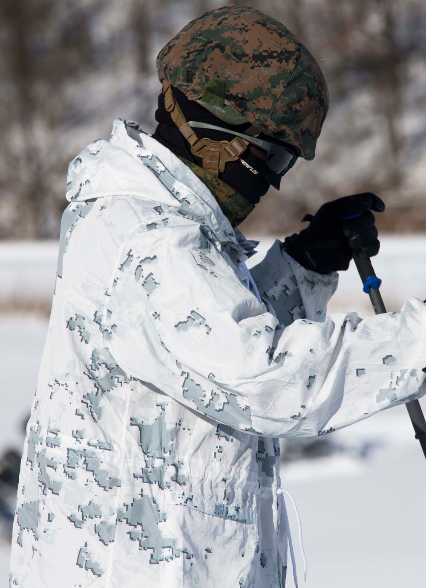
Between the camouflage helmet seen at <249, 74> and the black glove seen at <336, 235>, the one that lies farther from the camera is the black glove.
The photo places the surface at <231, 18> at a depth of 1.49 m.
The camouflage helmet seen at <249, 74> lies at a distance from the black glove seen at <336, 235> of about 0.45 m.
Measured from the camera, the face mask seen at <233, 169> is 1.50 m away.
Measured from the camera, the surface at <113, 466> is 1.36 m away.
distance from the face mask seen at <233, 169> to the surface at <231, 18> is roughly 0.22 m
